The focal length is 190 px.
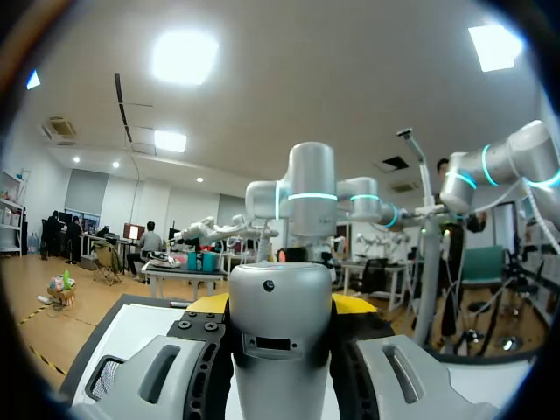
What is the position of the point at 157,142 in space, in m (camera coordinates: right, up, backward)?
(-2.281, 1.333, -2.546)

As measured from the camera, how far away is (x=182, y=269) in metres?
1.375

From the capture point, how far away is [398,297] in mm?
2652

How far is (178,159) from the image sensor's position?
10.822 ft

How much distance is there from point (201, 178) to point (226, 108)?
2455 mm

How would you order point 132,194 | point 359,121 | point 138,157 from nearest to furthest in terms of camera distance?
1. point 359,121
2. point 138,157
3. point 132,194

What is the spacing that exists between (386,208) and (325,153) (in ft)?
1.882

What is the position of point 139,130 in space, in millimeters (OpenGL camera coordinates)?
(-2427, 1438, -2140)

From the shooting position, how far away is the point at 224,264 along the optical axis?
15.834ft

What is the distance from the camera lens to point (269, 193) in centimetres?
49.1

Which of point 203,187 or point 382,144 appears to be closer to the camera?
point 382,144

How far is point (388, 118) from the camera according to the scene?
1845 millimetres

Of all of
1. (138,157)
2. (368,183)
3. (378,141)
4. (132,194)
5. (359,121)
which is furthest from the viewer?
(132,194)

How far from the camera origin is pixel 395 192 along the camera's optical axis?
14.120 feet

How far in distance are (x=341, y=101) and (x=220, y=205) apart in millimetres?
3881

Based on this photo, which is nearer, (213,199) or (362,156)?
(362,156)

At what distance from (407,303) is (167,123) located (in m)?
4.902

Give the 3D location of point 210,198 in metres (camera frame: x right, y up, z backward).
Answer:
(-1.957, 0.486, -4.614)

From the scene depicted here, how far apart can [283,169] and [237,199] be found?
183.4 centimetres

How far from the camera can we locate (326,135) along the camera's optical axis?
2486 millimetres

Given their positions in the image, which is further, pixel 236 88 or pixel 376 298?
pixel 376 298

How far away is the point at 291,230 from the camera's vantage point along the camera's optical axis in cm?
35.8

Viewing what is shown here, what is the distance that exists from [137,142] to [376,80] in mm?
3851
